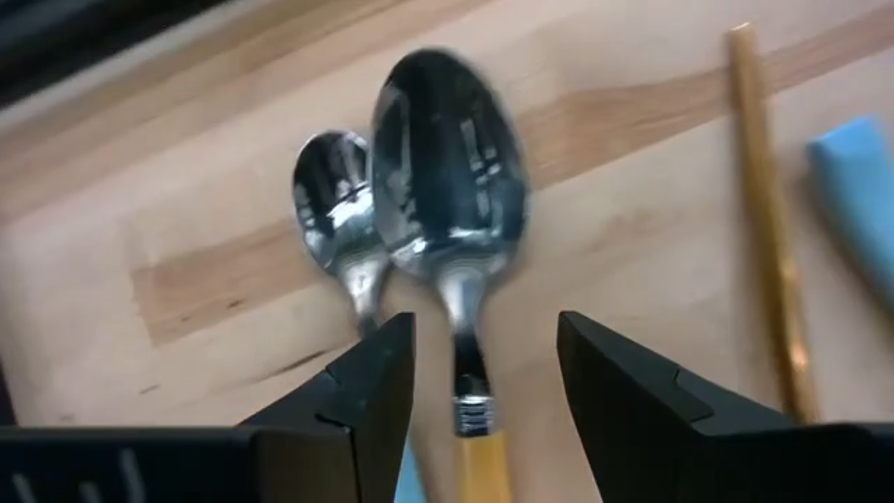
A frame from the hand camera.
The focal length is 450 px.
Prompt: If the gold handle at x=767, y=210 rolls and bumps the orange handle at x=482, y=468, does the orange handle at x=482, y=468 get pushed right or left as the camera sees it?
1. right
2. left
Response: 2. left

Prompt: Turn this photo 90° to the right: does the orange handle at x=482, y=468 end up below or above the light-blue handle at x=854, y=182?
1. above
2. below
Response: 1. above

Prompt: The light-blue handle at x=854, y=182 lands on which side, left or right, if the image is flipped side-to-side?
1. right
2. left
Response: 2. left

